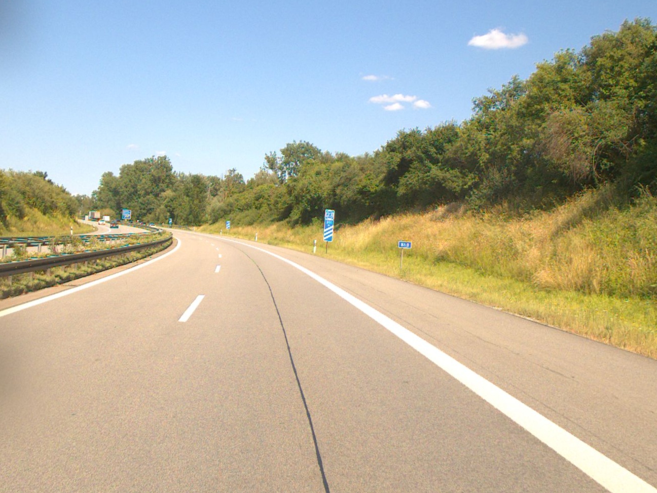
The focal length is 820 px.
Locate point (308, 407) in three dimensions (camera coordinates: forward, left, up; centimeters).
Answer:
(725, 18, -135)

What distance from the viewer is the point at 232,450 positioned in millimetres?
5843

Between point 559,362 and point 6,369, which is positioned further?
point 559,362

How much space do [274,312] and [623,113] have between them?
67.3 ft

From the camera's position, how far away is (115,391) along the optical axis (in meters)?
7.95

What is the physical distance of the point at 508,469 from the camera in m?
5.49

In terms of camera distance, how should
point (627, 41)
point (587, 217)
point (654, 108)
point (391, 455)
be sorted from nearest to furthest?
point (391, 455), point (654, 108), point (587, 217), point (627, 41)

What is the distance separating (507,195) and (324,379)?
34.9 meters

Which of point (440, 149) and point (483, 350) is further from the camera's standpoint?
point (440, 149)

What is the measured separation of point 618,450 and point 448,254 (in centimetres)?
3314

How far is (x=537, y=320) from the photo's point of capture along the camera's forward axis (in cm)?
1497

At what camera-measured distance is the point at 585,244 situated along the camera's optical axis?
24838 millimetres

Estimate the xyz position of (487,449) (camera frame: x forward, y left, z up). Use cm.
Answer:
(598, -114, -138)

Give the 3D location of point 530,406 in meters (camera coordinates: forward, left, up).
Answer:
(7.51, -1.81, -1.37)

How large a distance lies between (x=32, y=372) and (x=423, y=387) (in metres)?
4.33

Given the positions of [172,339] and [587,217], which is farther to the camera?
[587,217]

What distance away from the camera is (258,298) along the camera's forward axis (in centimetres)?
1913

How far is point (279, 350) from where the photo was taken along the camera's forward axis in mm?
10809

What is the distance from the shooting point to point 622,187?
28.5 m

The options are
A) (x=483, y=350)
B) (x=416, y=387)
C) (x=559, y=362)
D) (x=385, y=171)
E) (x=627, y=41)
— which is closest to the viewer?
(x=416, y=387)

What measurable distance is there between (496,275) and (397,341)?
19848 millimetres

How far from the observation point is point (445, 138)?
56.0m

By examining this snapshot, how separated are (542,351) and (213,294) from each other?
11155 mm
